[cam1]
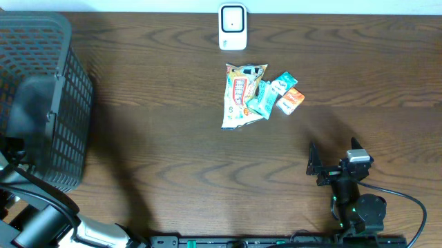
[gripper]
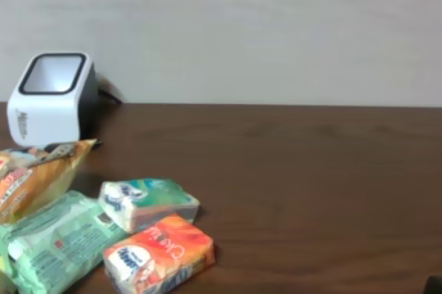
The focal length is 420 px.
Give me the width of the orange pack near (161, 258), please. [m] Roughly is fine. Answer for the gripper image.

Looks like 0.05 metres.

